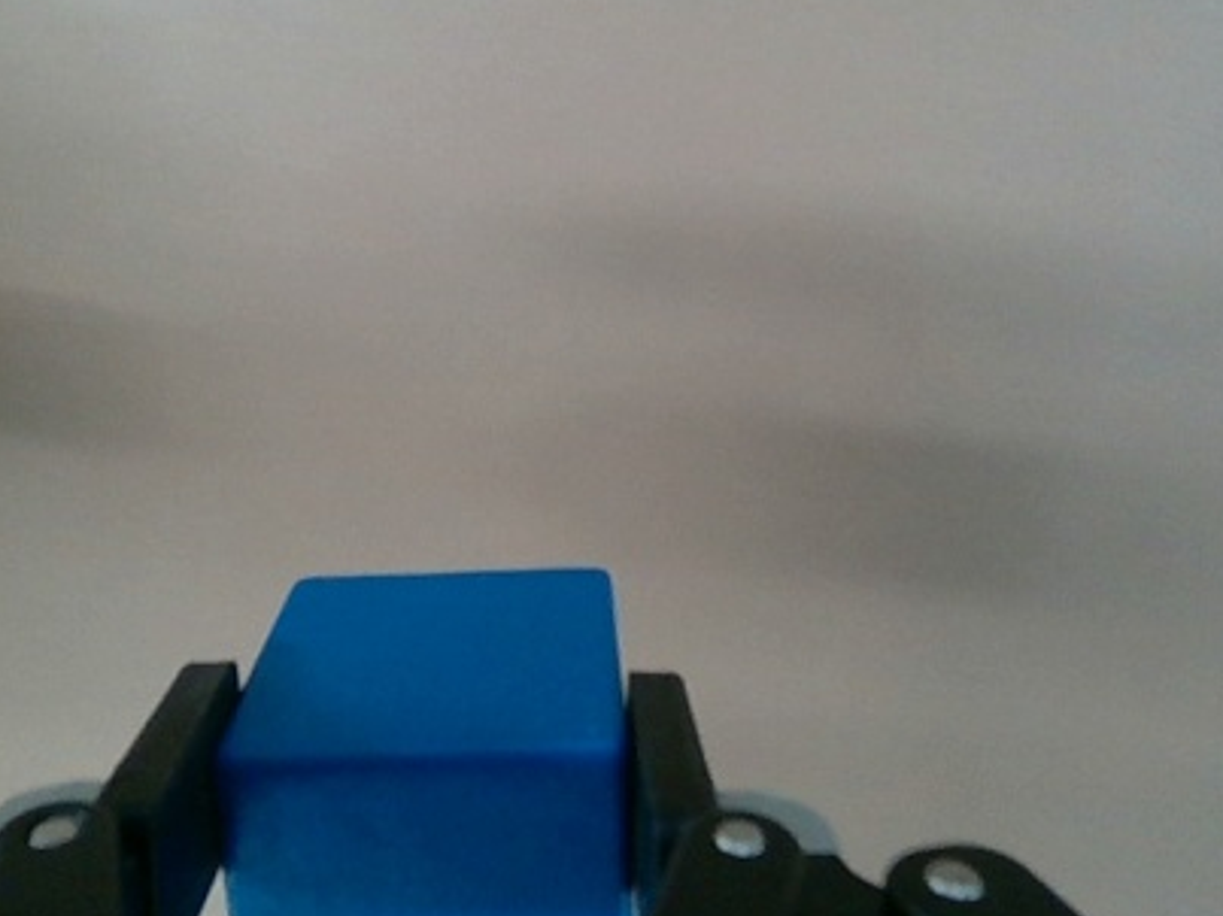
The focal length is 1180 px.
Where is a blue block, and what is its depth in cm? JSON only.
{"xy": [426, 741], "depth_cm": 13.9}
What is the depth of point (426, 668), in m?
0.15
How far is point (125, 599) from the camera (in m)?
0.50
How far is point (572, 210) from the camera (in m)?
0.45
